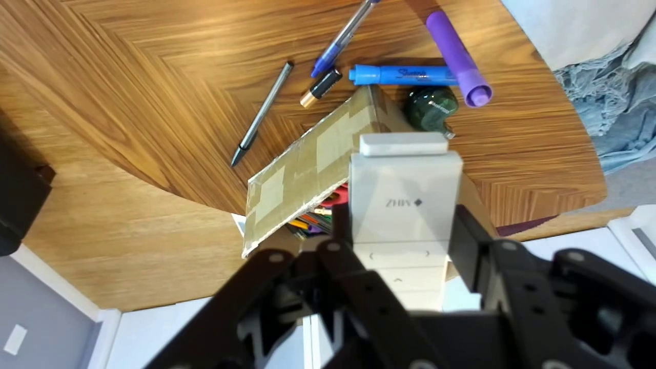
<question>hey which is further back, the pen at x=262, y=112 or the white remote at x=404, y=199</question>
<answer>Probably the pen.</answer>
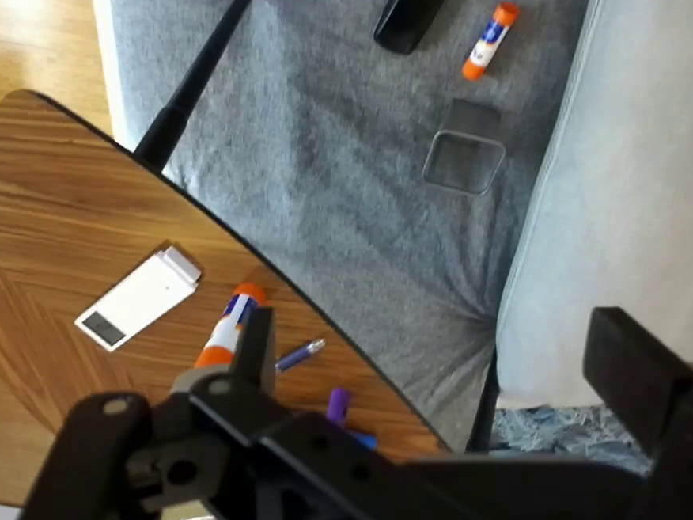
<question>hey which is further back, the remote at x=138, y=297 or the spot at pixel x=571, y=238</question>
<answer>Probably the spot at pixel x=571, y=238.</answer>
